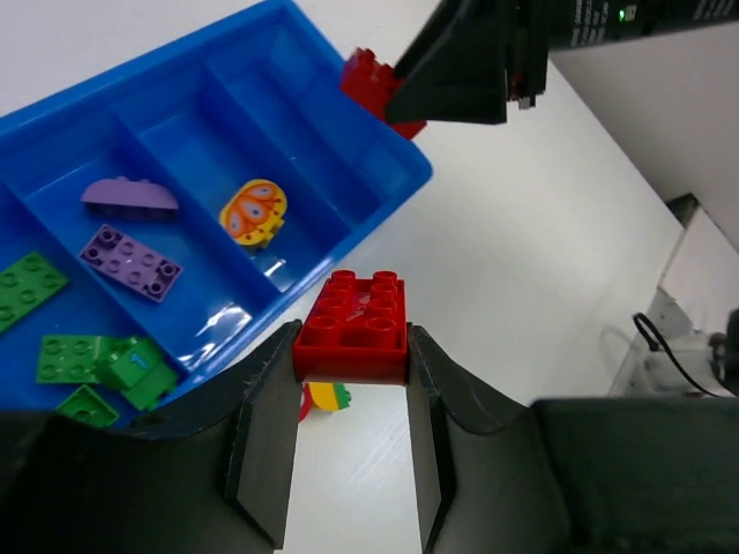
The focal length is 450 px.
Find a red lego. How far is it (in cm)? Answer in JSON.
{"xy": [352, 339], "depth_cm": 13.1}
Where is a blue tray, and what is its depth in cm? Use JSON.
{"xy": [237, 103], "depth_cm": 36.8}
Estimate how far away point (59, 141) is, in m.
0.300
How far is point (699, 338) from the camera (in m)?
0.526
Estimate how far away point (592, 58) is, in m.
0.652
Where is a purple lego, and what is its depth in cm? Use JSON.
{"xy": [119, 256], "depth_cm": 32.5}
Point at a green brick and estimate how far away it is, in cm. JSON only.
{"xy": [31, 279], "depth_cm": 30.6}
